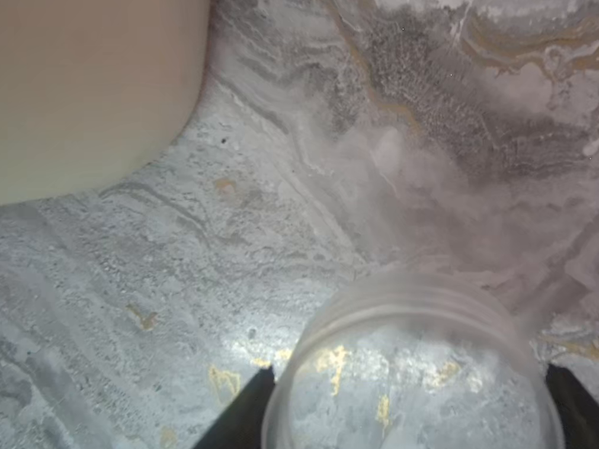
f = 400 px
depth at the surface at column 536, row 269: 0.128m
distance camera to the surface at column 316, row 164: 0.154m
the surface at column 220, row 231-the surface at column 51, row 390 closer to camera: the surface at column 220, row 231
